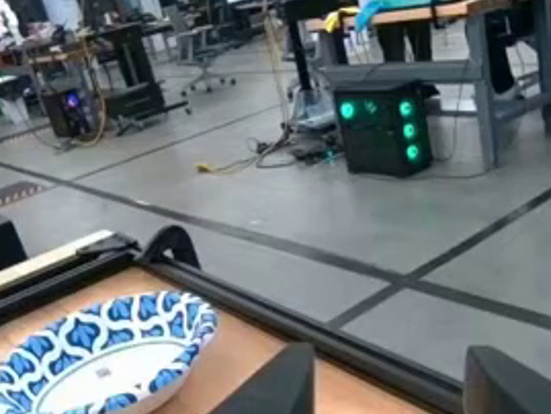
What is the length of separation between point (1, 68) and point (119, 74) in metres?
0.924

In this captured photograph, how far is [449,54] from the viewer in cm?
366.4

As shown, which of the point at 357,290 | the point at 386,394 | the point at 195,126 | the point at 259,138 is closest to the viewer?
the point at 386,394

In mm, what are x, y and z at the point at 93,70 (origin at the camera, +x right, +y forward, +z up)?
(-1436, 5565, 1074)

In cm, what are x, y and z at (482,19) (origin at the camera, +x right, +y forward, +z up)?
(95.2, 304.0, 85.3)

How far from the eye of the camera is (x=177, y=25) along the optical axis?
17.890 feet

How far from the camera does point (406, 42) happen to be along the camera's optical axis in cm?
355.1

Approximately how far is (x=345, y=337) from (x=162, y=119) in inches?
220.27

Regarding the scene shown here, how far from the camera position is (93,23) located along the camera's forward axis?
17.605ft

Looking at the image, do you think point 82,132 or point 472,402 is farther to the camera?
point 82,132

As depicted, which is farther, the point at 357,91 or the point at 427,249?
the point at 357,91

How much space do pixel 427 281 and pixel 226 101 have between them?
12.586ft

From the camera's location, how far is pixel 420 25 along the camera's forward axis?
3324 mm

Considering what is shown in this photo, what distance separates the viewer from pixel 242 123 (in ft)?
17.312

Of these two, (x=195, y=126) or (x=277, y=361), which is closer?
(x=277, y=361)

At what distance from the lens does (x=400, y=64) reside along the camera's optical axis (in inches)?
134.33

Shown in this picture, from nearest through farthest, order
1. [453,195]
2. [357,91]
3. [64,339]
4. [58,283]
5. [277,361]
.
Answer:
1. [277,361]
2. [64,339]
3. [58,283]
4. [453,195]
5. [357,91]

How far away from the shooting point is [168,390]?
479 mm

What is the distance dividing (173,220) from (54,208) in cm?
95.8

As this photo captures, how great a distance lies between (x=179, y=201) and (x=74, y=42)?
6.657ft

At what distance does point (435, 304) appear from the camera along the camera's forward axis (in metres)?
2.210

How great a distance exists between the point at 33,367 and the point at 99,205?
3622 millimetres

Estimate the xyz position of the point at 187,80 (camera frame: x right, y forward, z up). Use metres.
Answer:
(-0.748, 6.008, 1.086)
